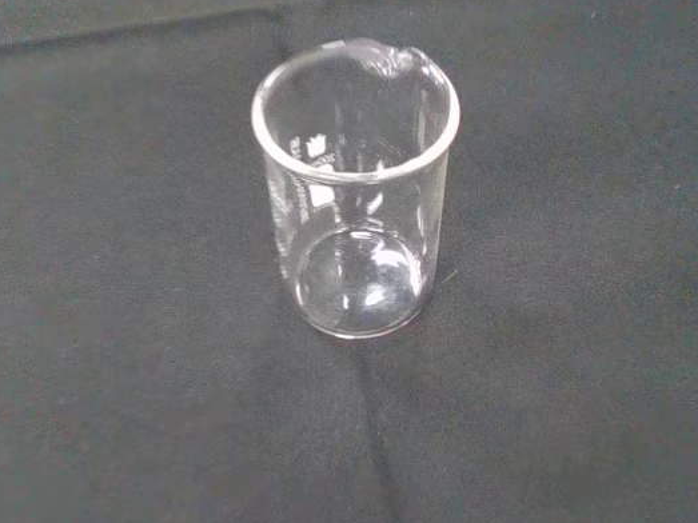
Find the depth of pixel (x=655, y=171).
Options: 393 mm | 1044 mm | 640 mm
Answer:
393 mm
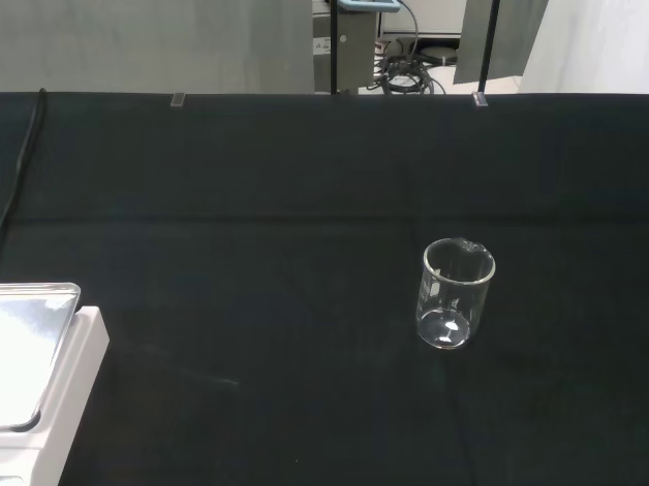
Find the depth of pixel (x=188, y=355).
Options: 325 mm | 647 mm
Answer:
647 mm
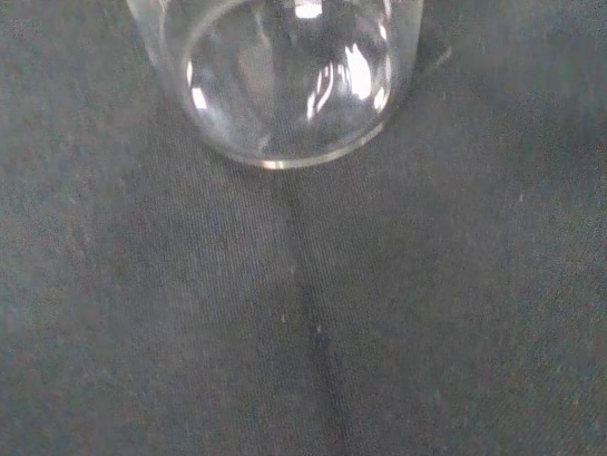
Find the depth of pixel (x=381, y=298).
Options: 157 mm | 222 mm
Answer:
157 mm
